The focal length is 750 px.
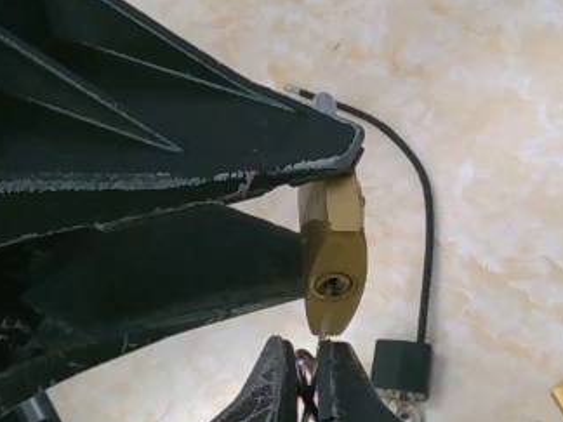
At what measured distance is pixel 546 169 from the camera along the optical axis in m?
0.48

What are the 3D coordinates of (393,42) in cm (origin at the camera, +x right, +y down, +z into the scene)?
(8.5, -12.6, 56.6)

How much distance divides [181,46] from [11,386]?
8.4 cm

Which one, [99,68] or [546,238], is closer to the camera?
[99,68]

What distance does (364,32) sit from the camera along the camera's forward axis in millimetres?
581

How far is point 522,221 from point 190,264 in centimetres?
32.8

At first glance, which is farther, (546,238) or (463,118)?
(463,118)

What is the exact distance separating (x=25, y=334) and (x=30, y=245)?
2.4cm

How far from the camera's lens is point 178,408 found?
1.558 ft

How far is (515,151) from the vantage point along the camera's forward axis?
0.49 metres

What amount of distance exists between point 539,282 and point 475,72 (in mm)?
168

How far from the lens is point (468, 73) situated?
53.0 centimetres

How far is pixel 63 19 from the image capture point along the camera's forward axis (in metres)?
0.17

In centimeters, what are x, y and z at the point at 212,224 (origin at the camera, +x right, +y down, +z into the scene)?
(-1.7, 0.4, 19.3)

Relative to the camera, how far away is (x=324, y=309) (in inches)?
6.47

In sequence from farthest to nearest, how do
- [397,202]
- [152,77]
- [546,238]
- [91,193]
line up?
[397,202] > [546,238] > [152,77] > [91,193]

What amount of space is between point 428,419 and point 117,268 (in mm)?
289

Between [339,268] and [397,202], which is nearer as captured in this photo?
[339,268]

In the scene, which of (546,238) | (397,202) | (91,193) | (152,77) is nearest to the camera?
(91,193)

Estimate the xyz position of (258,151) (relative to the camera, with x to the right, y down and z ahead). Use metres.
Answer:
(-0.004, -0.012, 0.153)

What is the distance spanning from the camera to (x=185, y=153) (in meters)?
0.15

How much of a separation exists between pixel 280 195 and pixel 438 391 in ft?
0.59

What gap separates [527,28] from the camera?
0.54m
